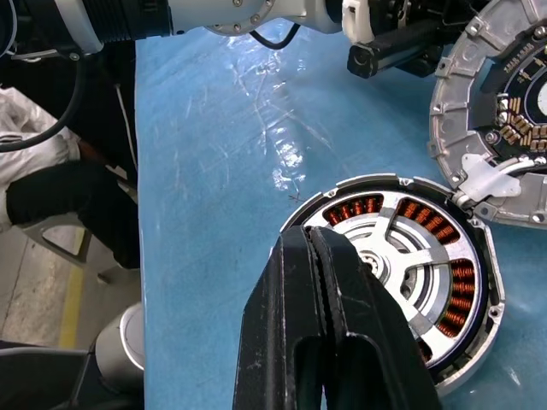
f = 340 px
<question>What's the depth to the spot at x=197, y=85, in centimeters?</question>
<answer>33.2cm</answer>
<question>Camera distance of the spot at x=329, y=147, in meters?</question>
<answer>0.216m</answer>
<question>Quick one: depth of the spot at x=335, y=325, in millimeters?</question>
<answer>61mm</answer>
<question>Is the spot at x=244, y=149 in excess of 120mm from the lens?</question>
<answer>yes</answer>
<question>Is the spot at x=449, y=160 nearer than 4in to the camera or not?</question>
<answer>no</answer>
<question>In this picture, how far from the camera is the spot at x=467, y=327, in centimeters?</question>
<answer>10.9cm</answer>
